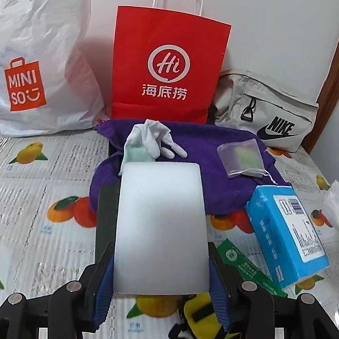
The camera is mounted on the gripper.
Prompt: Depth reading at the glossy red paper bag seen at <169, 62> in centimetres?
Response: 38.2 centimetres

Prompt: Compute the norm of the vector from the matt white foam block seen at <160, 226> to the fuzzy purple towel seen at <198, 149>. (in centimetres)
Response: 34.3 centimetres

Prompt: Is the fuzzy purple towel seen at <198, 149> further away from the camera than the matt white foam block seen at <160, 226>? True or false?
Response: true

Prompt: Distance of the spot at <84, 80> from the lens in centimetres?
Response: 35.2 centimetres

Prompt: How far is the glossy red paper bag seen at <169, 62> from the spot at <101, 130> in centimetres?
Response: 19.4 centimetres

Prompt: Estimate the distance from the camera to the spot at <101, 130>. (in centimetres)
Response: 36.8 centimetres

